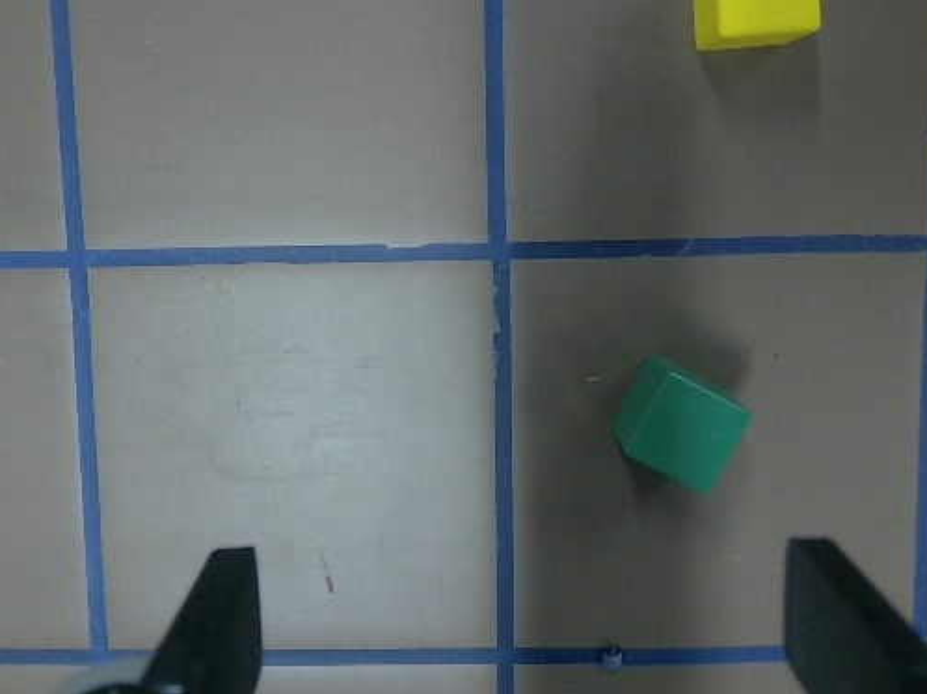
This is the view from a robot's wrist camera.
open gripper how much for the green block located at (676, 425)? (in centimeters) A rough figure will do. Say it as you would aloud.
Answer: Six centimetres
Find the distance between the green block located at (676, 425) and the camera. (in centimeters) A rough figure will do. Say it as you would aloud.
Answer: Forty-three centimetres
